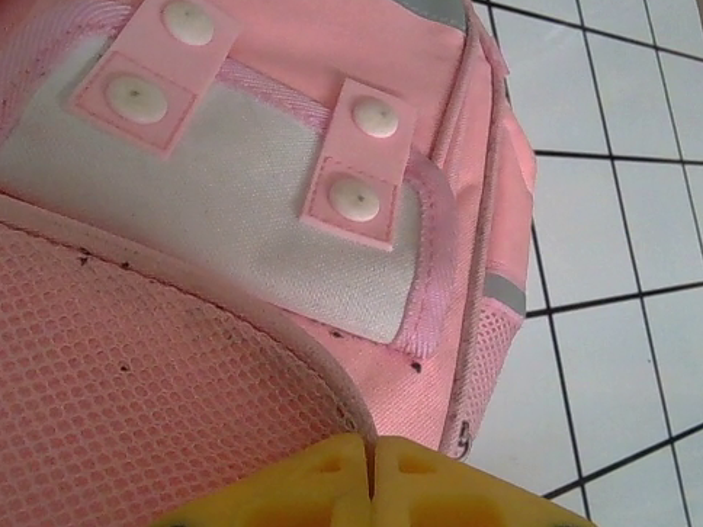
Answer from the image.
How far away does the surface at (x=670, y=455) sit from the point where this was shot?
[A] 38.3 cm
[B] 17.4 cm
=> [A]
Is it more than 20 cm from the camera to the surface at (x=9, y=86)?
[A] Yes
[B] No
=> [B]
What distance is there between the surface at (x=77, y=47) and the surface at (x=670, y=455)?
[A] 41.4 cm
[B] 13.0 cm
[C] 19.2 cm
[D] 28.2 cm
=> [A]
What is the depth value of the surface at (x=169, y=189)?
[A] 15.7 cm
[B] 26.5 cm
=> [A]
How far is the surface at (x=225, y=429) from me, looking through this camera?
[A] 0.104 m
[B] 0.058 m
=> [A]
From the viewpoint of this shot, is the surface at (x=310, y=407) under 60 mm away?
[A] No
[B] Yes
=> [A]
